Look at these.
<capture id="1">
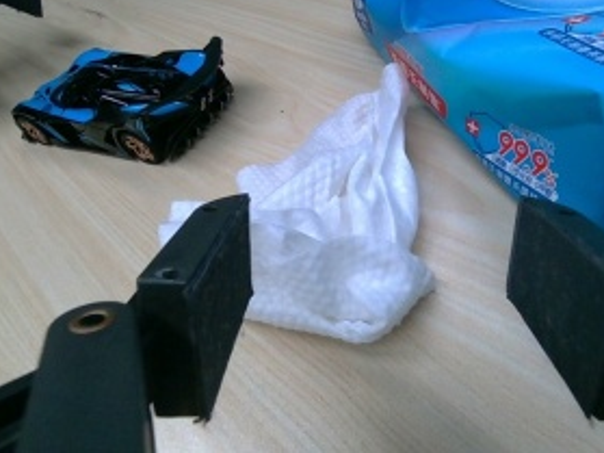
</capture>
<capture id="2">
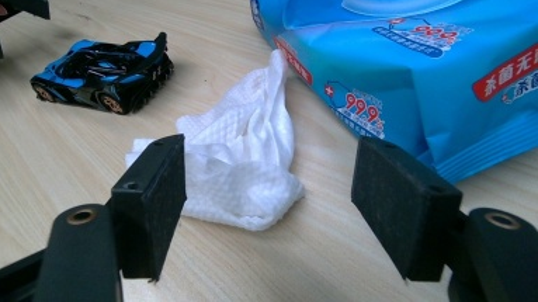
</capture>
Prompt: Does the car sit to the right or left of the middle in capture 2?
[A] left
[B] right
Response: A

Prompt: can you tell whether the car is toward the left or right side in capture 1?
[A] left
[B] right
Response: A

